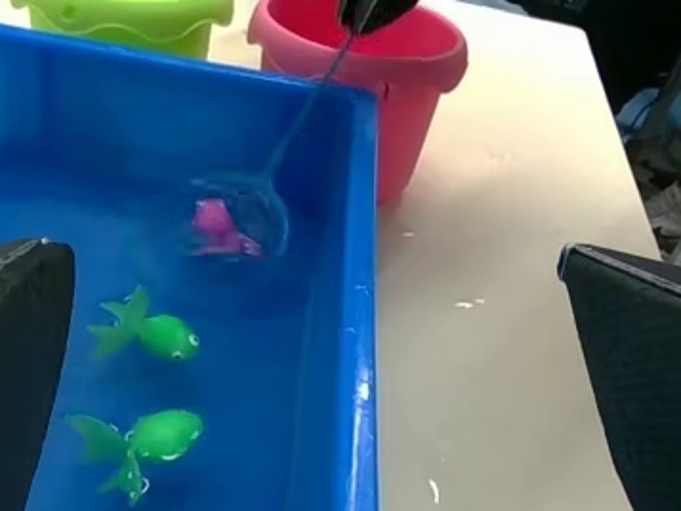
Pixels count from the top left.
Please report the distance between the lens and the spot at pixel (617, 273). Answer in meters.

The camera is 0.09 meters from the spot at pixel (617, 273).

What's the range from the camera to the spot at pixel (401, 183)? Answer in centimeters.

Depth: 39 centimeters.

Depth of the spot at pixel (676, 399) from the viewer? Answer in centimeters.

8 centimeters, roughly.

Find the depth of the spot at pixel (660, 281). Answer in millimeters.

Its depth is about 78 millimeters.

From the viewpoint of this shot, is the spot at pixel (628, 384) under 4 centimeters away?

no

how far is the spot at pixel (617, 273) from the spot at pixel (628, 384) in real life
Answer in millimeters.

About 12 millimeters apart.

